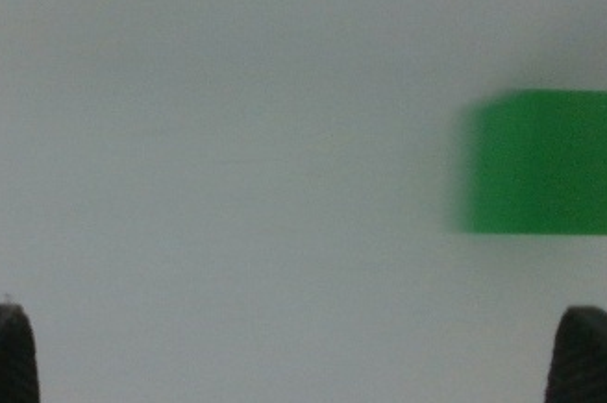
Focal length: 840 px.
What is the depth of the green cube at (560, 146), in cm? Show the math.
Real size ≈ 5.0 cm
Opposite edges: (557, 236), (562, 90)
Size in pixels = √((562 - 557)² + (236 - 90)²) = 146 px
Distance = focal length × real size / size in pixels = 840 × 5.0 / 146 = 28.8 cm
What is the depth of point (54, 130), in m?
0.321
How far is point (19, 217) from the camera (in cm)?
31.9
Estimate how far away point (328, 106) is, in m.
0.330
